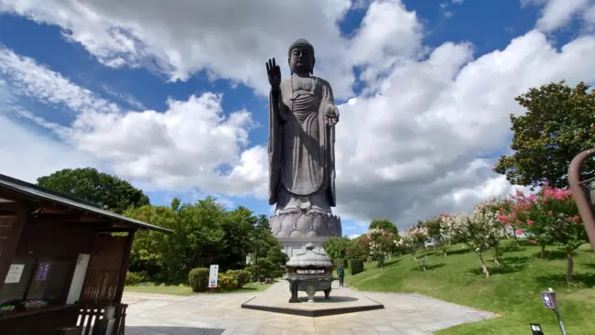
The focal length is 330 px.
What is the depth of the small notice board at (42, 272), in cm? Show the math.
Edge pixels: (45, 262), (40, 281)
Physical size ~ 33.8 cm
Apparent size = sqrt((45 - 40)**2 + (281 - 262)**2) = 20 px
Distance from the camera = focal length * physical size / apparent size = 330 * 33.8 / 20 = 557.7 cm
